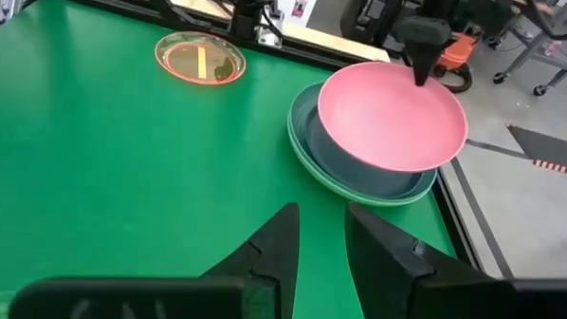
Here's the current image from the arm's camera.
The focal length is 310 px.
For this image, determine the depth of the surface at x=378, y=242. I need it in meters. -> Depth: 0.073 m.
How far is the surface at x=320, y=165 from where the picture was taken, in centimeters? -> It's 44.4 cm away.
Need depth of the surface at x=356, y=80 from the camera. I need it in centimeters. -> About 44.9 cm.
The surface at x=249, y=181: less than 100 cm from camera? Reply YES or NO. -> YES.
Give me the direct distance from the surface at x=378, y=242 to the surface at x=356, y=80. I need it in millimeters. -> Roughly 408 mm in a straight line.
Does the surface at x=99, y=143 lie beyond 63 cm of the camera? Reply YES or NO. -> NO.
